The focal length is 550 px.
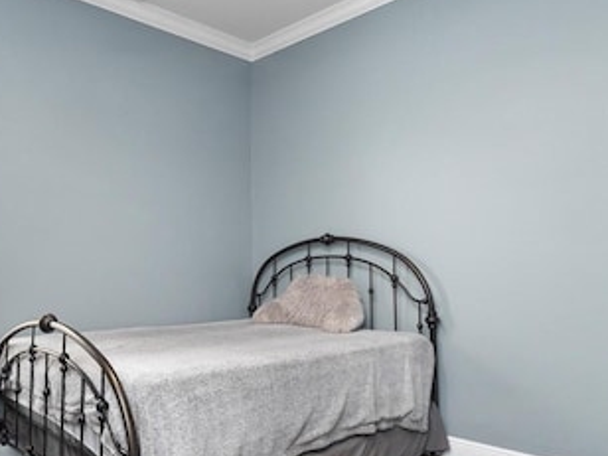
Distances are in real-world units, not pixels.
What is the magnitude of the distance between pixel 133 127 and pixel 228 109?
3.06 ft

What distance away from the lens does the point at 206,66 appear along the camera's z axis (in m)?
4.11

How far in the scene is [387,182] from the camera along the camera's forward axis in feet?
12.0

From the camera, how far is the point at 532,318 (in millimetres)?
3032

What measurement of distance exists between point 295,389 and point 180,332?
3.60ft

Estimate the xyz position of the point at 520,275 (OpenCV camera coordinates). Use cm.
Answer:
(110, 26, 309)

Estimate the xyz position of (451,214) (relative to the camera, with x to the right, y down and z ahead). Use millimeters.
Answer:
(819, -67, 3362)

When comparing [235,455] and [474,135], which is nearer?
[235,455]

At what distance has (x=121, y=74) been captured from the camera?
3505 millimetres

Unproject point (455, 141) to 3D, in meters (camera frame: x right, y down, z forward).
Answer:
(0.84, -0.49, 3.38)

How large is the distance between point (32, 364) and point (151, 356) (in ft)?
1.81

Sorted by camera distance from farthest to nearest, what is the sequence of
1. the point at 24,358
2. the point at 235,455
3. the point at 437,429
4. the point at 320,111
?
the point at 320,111
the point at 437,429
the point at 24,358
the point at 235,455

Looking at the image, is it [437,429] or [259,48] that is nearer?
[437,429]

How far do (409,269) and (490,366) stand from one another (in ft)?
2.31

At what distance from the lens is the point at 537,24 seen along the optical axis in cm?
314

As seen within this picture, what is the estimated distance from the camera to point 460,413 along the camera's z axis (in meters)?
3.22

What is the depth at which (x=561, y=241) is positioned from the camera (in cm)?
297

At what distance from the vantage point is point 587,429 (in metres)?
2.82

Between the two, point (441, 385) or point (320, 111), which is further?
point (320, 111)

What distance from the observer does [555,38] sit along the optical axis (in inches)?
121

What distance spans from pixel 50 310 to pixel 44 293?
11cm

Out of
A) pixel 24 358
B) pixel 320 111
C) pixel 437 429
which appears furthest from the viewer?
pixel 320 111

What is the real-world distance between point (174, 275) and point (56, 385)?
1.57 m
